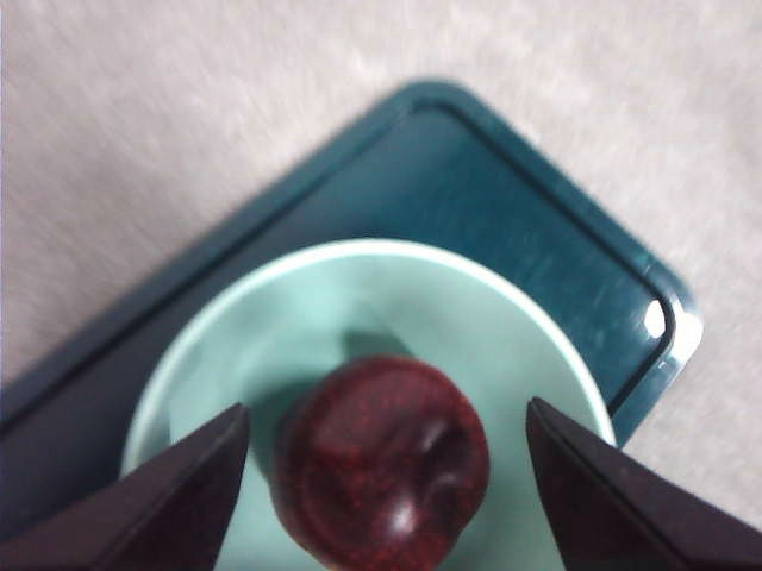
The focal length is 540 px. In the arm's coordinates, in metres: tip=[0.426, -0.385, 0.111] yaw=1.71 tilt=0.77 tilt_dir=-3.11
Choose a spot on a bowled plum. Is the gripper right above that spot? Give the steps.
Bowled plum: at (381, 462)
Going straight down, the gripper lands at: (387, 426)
Error right in the image: about -0.001 m
Error up in the image: about -0.009 m
Image right, in the arm's axes = (cos(yaw), sin(yaw)) = (cos(1.71), sin(1.71)) = (-0.139, 0.990)
Image up, in the arm's axes = (-sin(yaw), cos(yaw)) = (-0.990, -0.139)
Move = error right * image right + error up * image up = -0.001 * (-0.139, 0.990) + (-0.009) * (-0.990, -0.139) = (0.009, 0.000) m
Target = tip + move = (0.426, -0.385) + (0.009, 0.000) = (0.435, -0.385) m
Length of the move = sqrt(0.009^2 + 0.000^2) = 0.009 m
Lined up (within 0.02 m)? 0.009 < 0.02, so yes
